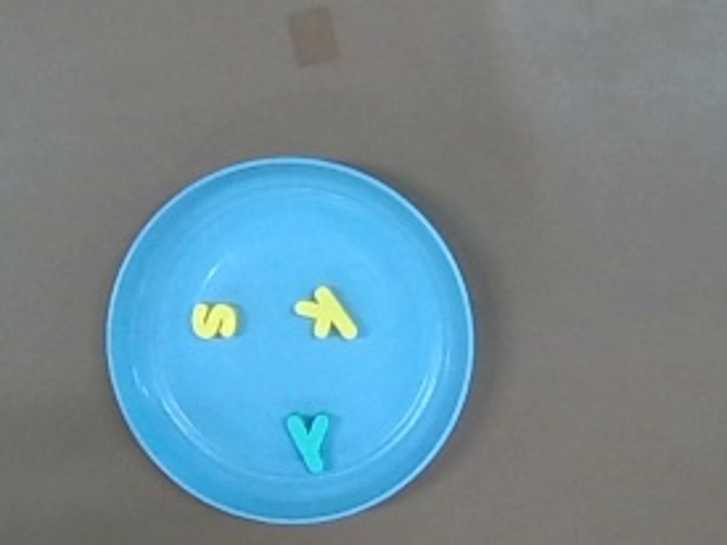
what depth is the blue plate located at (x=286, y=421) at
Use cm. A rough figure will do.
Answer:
57 cm.
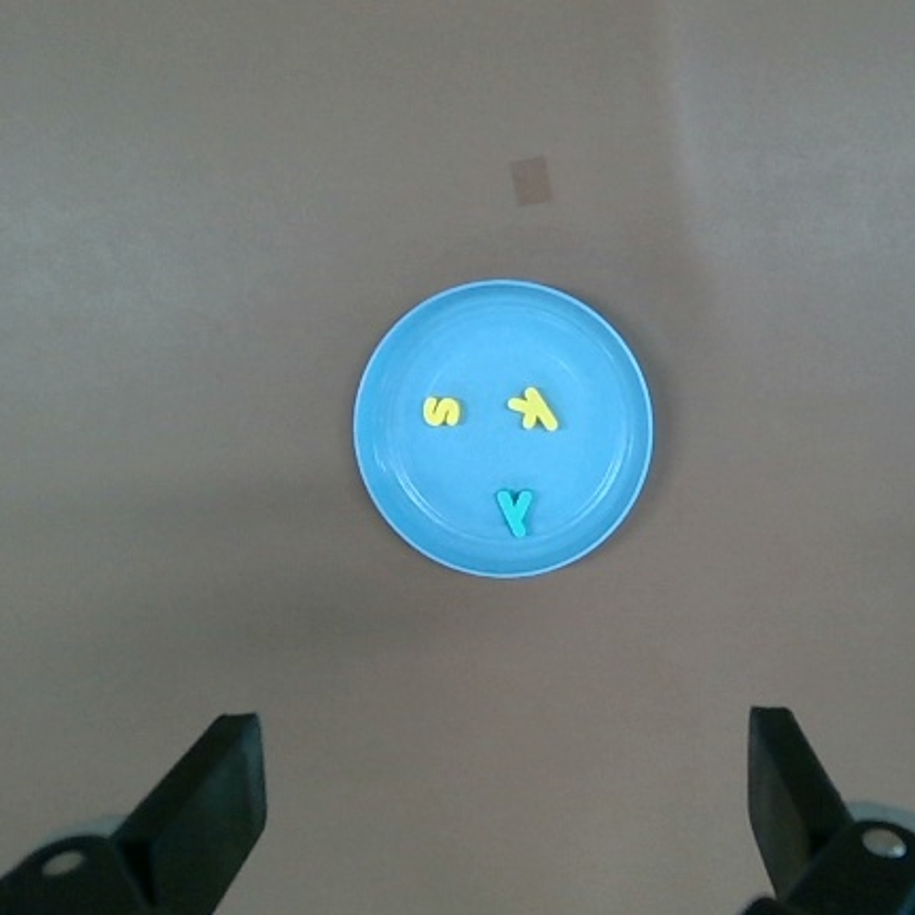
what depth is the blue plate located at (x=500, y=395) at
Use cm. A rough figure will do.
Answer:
56 cm.
